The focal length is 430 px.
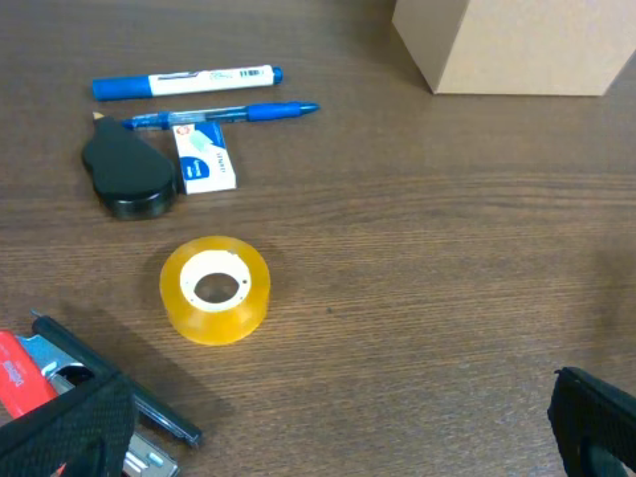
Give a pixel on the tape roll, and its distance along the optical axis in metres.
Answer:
(216, 288), 0.241 metres

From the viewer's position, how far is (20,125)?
0.983 ft

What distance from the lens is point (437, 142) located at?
13.43 inches

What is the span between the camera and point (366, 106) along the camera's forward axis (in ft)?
1.175

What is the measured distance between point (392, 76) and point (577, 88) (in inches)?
7.32

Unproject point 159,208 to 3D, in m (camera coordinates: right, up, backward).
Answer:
(-0.093, 0.018, -0.261)

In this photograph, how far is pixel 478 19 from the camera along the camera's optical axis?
0.328 metres

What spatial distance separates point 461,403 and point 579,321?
0.330 ft

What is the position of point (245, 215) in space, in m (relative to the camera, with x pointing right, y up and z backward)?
(-0.045, 0.015, -0.274)

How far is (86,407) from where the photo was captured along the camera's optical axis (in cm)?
8.2

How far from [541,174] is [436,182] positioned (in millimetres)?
94

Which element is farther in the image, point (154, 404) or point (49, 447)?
point (154, 404)

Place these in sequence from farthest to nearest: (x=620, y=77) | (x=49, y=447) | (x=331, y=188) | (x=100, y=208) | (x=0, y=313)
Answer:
(x=620, y=77) → (x=331, y=188) → (x=100, y=208) → (x=0, y=313) → (x=49, y=447)

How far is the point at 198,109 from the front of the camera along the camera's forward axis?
0.330 m

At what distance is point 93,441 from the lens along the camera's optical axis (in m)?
0.084

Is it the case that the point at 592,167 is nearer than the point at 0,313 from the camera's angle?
No

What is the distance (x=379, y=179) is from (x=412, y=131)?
6.7 cm

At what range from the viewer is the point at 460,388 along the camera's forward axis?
0.220 metres
